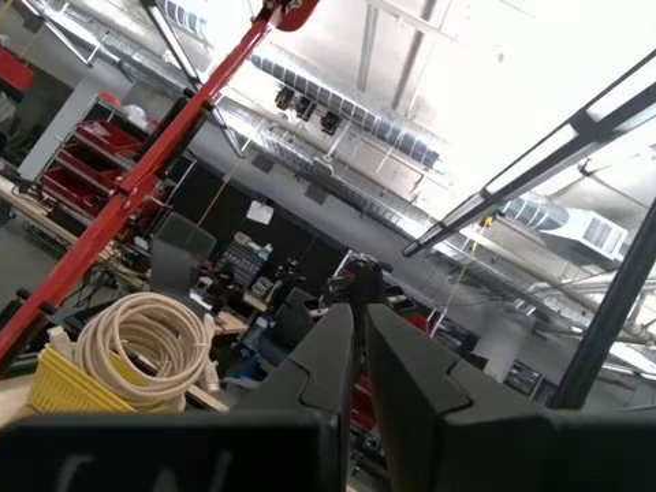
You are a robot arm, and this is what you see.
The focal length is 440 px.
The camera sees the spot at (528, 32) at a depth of 2.38m.
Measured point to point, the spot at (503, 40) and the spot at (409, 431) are 2.89m apart.
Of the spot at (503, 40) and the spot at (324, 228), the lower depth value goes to the spot at (503, 40).
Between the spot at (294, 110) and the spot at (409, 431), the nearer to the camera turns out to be the spot at (409, 431).
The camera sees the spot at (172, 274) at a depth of 2.10m.
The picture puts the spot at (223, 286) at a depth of 2.58m.
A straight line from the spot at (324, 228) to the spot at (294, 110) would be 1.23m long.
